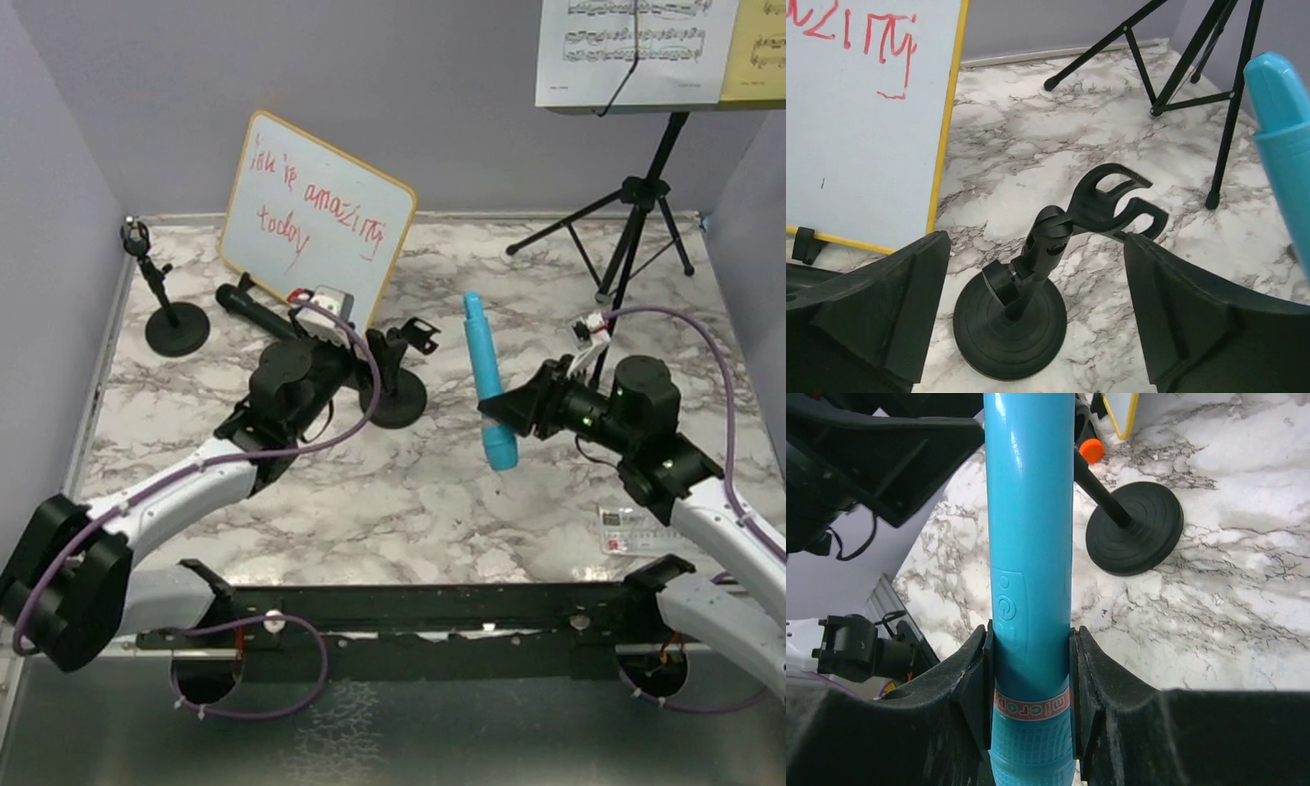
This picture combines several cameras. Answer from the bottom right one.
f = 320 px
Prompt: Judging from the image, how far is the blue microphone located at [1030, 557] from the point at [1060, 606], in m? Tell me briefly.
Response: ~0.02 meters

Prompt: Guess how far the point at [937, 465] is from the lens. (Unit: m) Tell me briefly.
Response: 0.20 meters from the camera.

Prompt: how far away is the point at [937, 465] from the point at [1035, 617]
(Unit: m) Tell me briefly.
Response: Around 0.14 meters, point to point.

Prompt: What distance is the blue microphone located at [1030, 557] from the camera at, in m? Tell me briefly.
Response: Roughly 0.11 meters.

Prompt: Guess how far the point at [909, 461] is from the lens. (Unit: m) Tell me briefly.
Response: The depth is 0.19 meters.

